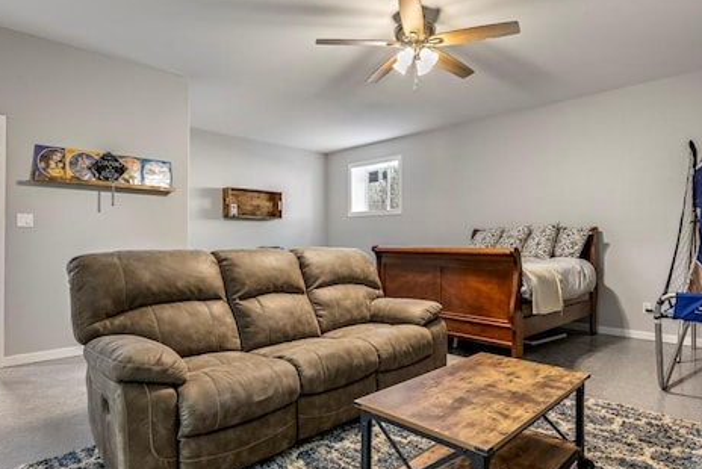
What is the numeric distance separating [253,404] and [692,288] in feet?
12.4

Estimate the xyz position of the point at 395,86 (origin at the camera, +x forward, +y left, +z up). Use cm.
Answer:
(469, -48, 159)

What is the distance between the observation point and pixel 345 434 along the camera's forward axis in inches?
88.6

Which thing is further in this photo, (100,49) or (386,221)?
(386,221)

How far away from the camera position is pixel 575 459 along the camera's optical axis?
6.00 feet

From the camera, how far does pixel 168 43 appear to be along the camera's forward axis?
144 inches

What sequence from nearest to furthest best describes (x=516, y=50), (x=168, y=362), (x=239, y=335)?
(x=168, y=362) < (x=239, y=335) < (x=516, y=50)

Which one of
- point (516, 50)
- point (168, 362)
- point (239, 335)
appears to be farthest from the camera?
point (516, 50)

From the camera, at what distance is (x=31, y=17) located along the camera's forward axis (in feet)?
10.7

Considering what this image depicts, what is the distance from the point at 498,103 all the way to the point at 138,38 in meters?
3.87

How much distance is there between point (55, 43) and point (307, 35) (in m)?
2.17

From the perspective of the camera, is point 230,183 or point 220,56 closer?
point 220,56

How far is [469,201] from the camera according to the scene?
5.98m

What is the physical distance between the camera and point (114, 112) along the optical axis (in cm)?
402

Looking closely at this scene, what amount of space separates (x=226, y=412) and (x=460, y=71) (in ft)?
9.64

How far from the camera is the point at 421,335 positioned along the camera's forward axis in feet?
8.87

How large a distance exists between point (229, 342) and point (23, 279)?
7.57ft

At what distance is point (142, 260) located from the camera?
90.8 inches

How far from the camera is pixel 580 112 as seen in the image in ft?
16.2

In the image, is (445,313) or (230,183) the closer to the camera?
(445,313)

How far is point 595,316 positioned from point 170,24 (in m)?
4.98

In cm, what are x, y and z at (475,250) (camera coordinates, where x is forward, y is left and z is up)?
(363, -105, -14)

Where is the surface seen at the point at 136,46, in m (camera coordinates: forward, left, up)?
(3.74, 1.84, 1.62)
